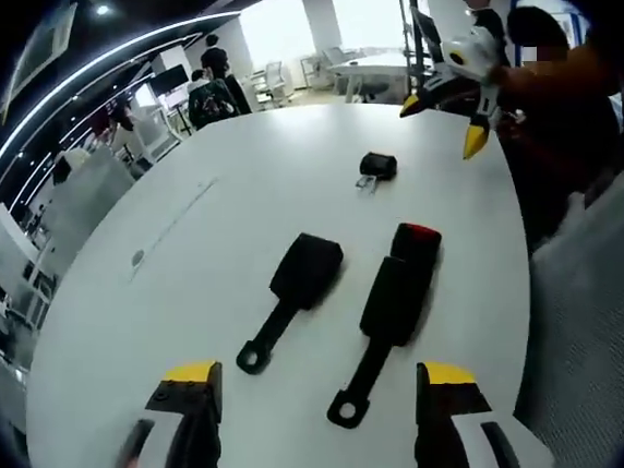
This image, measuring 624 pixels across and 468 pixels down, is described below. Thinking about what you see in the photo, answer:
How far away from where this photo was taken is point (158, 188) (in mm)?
572

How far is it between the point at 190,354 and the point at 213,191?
325 mm

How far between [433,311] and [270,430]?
0.620 feet

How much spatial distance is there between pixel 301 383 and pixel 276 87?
14.017ft

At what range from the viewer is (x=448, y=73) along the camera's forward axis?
244 mm

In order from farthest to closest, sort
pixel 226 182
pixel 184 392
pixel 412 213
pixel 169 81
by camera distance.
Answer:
pixel 169 81 > pixel 226 182 > pixel 412 213 > pixel 184 392

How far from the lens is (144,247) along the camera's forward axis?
0.387 meters

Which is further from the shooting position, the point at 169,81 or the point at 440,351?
the point at 169,81

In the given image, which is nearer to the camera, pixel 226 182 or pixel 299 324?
pixel 299 324

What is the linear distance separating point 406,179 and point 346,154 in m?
0.132

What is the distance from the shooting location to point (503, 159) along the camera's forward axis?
316mm

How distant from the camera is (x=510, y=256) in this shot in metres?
0.198

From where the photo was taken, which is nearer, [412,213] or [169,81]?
[412,213]

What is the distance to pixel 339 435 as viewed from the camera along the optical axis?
0.136 meters

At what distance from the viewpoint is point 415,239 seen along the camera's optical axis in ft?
0.712

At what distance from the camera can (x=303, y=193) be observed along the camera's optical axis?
13.91 inches

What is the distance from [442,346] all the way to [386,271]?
8.9cm

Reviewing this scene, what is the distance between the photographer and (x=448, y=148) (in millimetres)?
362

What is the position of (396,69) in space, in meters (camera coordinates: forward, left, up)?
(1.309, -0.604, 1.230)

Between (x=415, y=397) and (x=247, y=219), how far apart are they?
1.038ft

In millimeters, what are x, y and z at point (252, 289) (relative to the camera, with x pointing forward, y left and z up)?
(257, 69, -64)

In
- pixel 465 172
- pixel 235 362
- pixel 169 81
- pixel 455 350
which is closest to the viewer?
pixel 455 350

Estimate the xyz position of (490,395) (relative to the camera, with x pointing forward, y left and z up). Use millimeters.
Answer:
(118, -155, -136)
